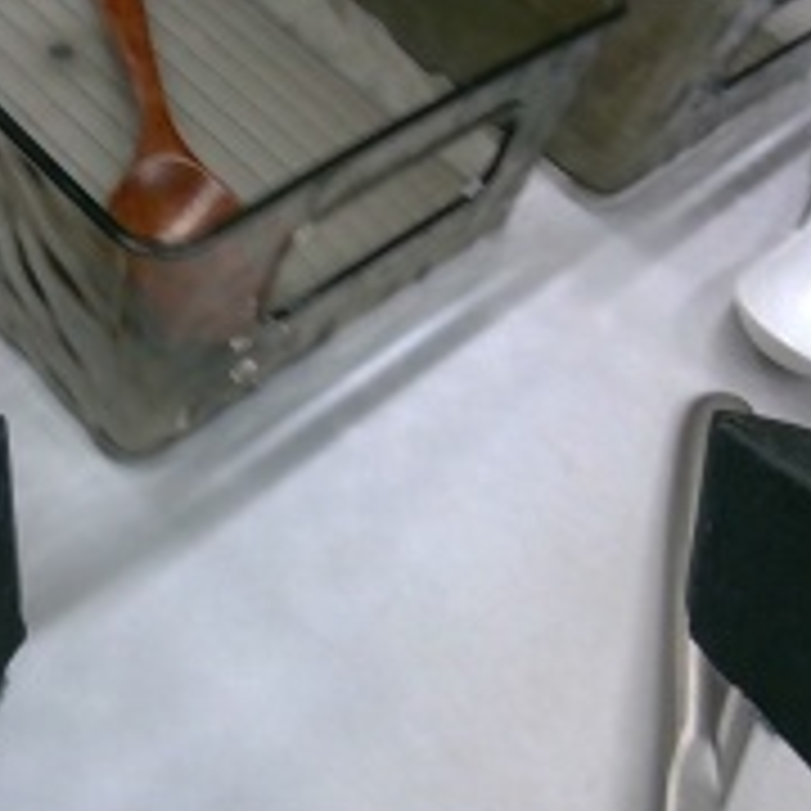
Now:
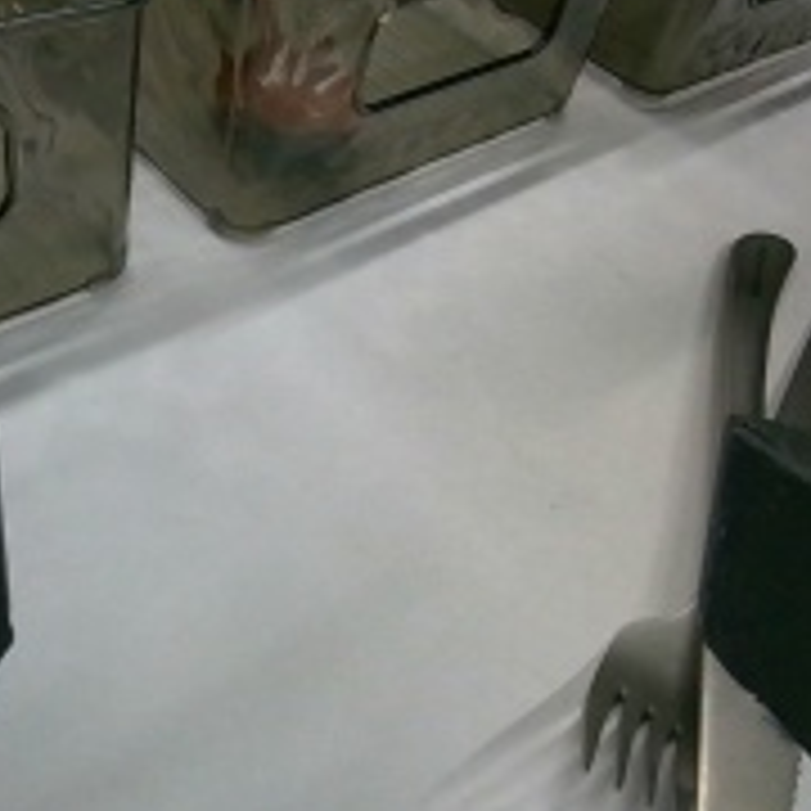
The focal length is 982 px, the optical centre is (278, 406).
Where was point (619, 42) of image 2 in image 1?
[569, 135]
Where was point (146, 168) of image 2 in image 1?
[16, 363]
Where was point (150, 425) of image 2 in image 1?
[29, 762]
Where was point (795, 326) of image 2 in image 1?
hidden
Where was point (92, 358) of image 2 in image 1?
out of view
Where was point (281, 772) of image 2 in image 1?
out of view
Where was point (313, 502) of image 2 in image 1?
out of view
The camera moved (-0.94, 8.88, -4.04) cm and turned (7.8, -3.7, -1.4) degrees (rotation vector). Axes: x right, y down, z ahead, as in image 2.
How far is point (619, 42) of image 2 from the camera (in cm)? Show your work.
In image 1: (569, 135)
Lens distortion: small
Without the rotation = (569, 135) rotated by (-7.8, 3.7, 1.4) degrees = (635, 278)
Shift in y = 278 - 42 = 236 px
Pixels from centre = 278 - 406 = -128 px
Depth = (focal length · move down - pixels from centre · move ahead) / shift = (982 · 8.88 - (-128) · (-4.04)) / 236 = (8720.16 - 517.12) / 236 = 8203.04 / 236 = 34.8 cm
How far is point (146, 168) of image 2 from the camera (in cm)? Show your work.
In image 1: (16, 363)
Lens distortion: small
Without the rotation = (16, 363) rotated by (-7.8, 3.7, 1.4) degrees = (82, 491)
Shift in y = 491 - 168 = 323 px
Pixels from centre = 491 - 406 = 85 px
Depth = (focal length · move down - pixels from centre · move ahead) / shift = (982 · 8.88 - 85 · (-4.04)) / 323 = (8720.16 - (-343.4)) / 323 = 9063.56 / 323 = 28.1 cm
